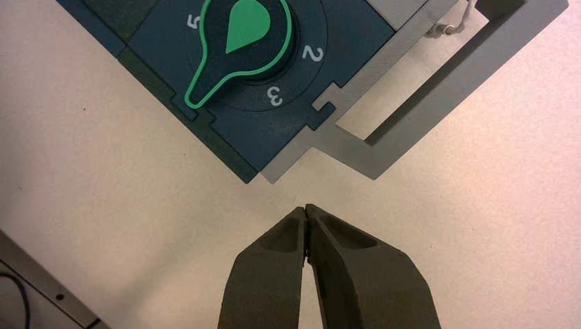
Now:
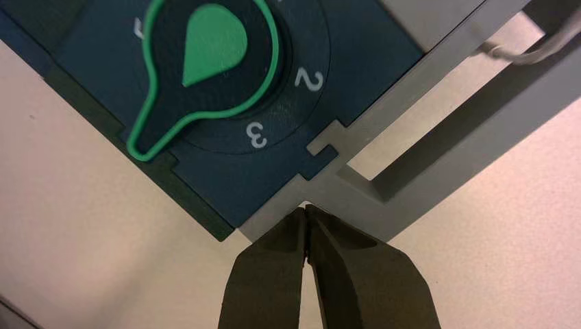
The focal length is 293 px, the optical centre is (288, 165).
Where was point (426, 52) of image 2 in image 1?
[396, 30]
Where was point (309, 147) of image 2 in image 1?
[314, 104]
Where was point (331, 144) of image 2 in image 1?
[330, 102]
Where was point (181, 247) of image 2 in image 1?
[205, 220]
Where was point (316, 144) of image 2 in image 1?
[319, 101]
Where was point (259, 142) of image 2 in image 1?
[276, 101]
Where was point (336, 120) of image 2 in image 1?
[333, 83]
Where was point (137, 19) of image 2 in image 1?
[190, 15]
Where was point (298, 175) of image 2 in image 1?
[306, 126]
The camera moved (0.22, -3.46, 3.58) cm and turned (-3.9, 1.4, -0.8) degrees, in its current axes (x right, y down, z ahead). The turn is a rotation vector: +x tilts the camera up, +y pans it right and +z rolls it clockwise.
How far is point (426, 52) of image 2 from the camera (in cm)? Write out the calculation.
Match in image 1: (396, 30)
Lens distortion: small
With the camera's turn undone = (396, 30) rotated by (3.9, -1.4, 0.8) degrees = (394, 8)
Disparity in y = 8 - 52 = -44 px
Pixels from centre = 8 - 165 = -157 px
Depth = (focal length * move down - pixels from centre * move ahead) / disparity = (293 * (-3.46) - (-157) * 3.58) / (-44) = (-1013.78 - (-562.06)) / (-44) = -451.72 / (-44) = 10.3 cm
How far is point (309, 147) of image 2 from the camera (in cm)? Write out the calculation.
Match in image 1: (314, 104)
Lens distortion: small
With the camera's turn undone = (314, 104) rotated by (3.9, -1.4, 0.8) degrees = (308, 83)
Disparity in y = 83 - 147 = -64 px
Pixels from centre = 83 - 165 = -82 px
Depth = (focal length * move down - pixels from centre * move ahead) / disparity = (293 * (-3.46) - (-82) * 3.58) / (-64) = (-1013.78 - (-293.56)) / (-64) = -720.22 / (-64) = 11.3 cm
